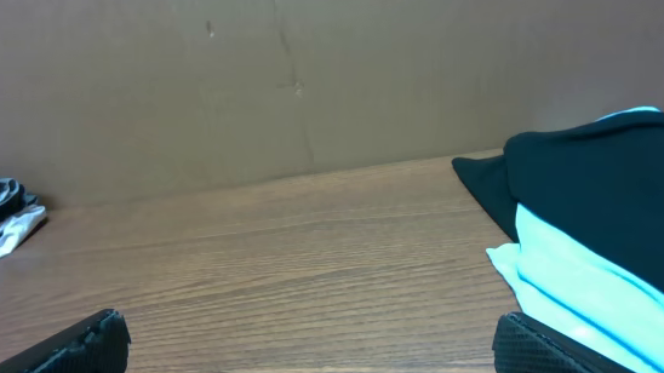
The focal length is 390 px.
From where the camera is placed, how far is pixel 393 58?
22.07 inches

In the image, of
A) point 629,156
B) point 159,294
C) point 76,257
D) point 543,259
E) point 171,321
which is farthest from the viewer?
point 76,257

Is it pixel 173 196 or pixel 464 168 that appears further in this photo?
pixel 173 196

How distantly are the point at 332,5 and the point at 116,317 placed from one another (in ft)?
1.72

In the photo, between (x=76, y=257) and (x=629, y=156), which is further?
(x=76, y=257)

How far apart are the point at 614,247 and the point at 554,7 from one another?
1.113 ft

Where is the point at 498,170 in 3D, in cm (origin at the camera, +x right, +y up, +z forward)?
(21.4, 2.1, 51.9)

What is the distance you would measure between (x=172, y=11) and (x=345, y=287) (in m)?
0.44

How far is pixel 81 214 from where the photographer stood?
0.68 metres

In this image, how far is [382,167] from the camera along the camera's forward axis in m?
0.62

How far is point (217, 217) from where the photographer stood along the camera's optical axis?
56.9 centimetres

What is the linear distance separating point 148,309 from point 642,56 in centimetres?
69.6

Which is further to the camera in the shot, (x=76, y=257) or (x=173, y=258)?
(x=76, y=257)

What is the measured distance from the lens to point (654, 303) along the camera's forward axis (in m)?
0.29

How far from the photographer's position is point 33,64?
1.895 ft

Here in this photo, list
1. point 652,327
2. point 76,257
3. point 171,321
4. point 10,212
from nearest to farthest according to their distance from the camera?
point 652,327, point 171,321, point 76,257, point 10,212

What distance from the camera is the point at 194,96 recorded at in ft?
1.95

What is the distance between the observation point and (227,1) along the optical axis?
53.1cm

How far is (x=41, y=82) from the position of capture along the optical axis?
59.1 centimetres

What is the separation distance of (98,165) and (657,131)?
2.679 ft

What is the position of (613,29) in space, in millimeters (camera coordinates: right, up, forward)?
(368, 206, 533)

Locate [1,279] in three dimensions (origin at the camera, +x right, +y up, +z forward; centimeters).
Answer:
(-46.0, -12.9, 51.6)

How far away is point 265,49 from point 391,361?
0.44m
